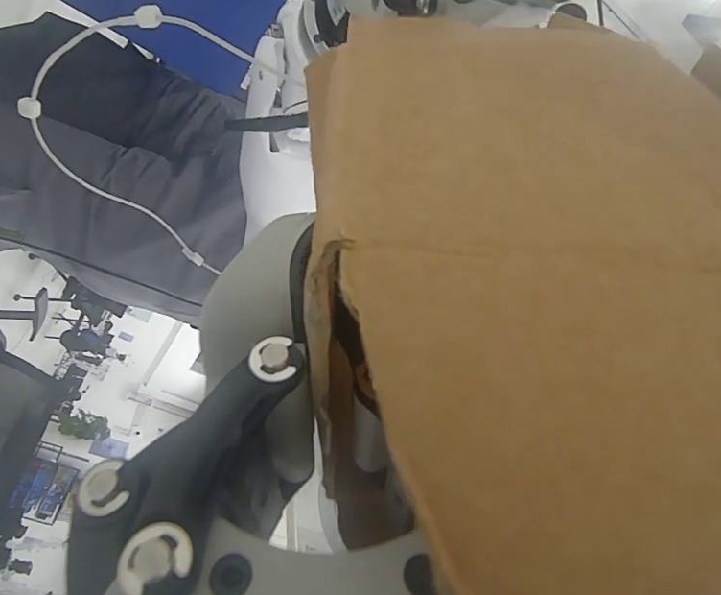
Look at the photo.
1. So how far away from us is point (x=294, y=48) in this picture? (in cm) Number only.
29.3
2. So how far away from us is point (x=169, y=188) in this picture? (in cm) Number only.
67.8
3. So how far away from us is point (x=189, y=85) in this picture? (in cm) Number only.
78.9
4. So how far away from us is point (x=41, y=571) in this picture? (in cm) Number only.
514.8
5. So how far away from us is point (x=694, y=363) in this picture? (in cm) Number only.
7.6
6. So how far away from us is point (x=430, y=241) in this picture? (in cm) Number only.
8.4
